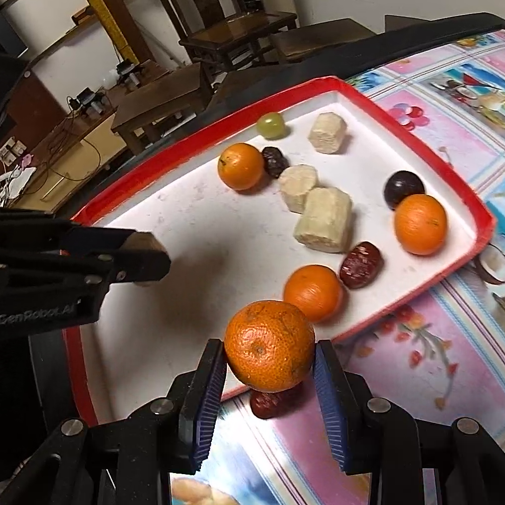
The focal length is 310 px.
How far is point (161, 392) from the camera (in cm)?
18.6
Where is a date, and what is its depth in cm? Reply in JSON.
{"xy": [363, 262], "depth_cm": 17.4}
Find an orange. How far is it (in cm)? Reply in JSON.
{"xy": [268, 341], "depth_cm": 10.8}
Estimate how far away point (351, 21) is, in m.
0.904
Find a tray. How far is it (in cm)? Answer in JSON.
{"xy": [233, 249], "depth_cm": 21.9}
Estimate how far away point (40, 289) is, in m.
0.090
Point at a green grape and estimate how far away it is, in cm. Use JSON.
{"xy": [271, 127], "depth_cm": 24.8}
